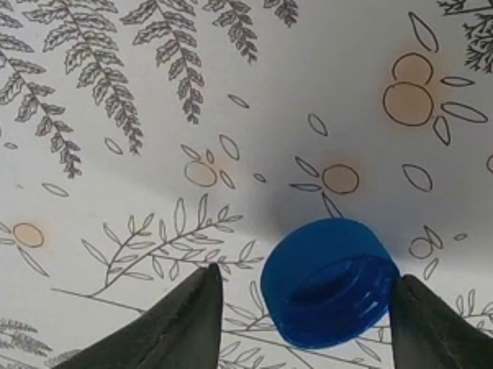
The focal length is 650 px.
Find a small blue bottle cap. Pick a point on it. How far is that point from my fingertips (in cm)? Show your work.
Where the fingertips would meet: pixel (305, 283), depth ≈ 14.9 cm
Small blue bottle cap: pixel (330, 276), depth ≈ 14.8 cm
Forward = object depth - fingertip depth = 14.8 - 14.9 = -0.1 cm
Right of the fingertips ≈ 0.6 cm
Down from the fingertips ≈ -0.2 cm
Total distance = √(forward² + right² + down²) = √((-0.1)² + 0.6² + (-0.2)²) = 0.6 cm
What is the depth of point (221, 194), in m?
0.16
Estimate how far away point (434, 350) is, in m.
0.10
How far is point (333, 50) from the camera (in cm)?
13.5
